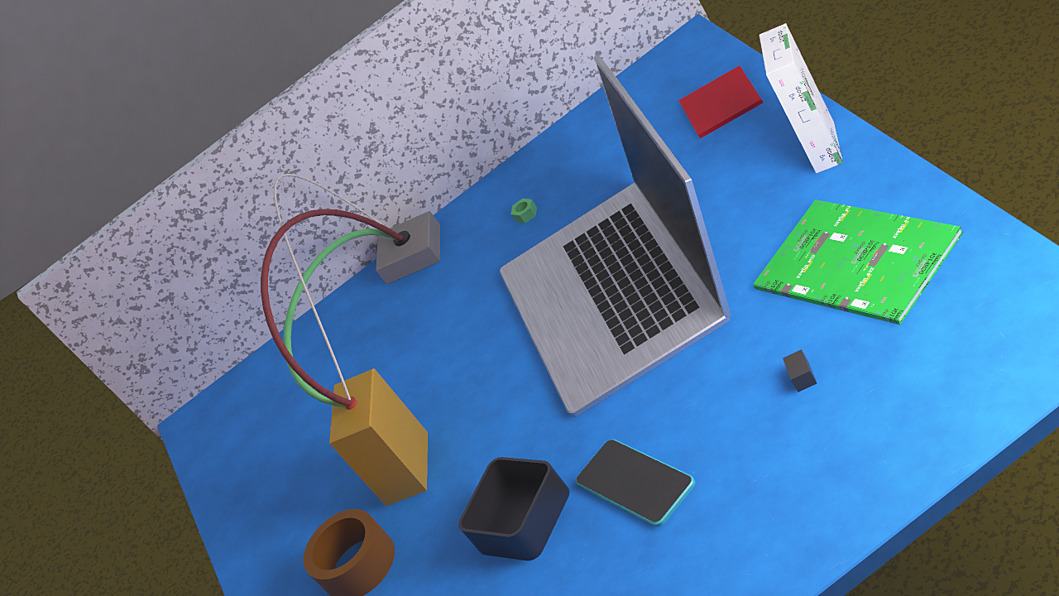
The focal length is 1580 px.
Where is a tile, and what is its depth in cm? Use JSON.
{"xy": [720, 102], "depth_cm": 223.9}
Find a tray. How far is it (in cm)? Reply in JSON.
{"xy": [515, 508], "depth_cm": 189.2}
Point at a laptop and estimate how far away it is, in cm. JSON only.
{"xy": [621, 273], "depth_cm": 207.7}
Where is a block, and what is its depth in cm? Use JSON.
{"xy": [799, 371], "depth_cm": 179.1}
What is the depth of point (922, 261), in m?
1.834
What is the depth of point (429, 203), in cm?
239.8
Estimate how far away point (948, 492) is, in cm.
161.3
